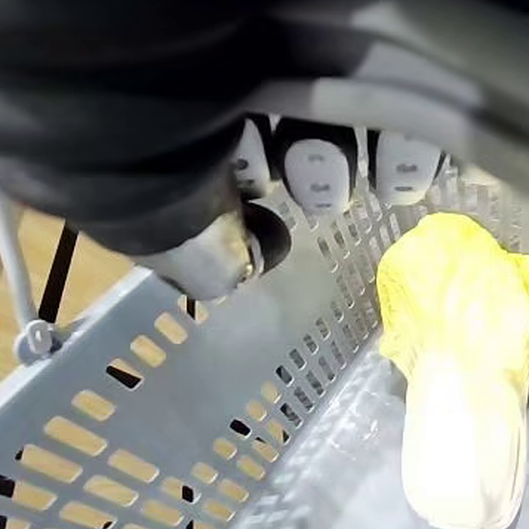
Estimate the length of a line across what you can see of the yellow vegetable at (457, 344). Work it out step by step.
Physical size ≈ 16.7 cm
Edges: (422, 516), (481, 228)
Size in pixels = √((481 − 422)² + (516 − 228)²) = 294 px
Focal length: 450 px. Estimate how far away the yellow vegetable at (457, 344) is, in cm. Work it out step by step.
Depth = focal length × physical size / size in pixels = 450 × 16.7 / 294 = 25.6 cm
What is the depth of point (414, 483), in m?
0.23
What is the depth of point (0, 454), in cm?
15.5
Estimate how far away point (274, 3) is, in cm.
5.7
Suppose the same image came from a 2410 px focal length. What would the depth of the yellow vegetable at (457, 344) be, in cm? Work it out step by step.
Depth = focal length × physical size / size in pixels = 2410 × 16.7 / 294 = 136.9 cm
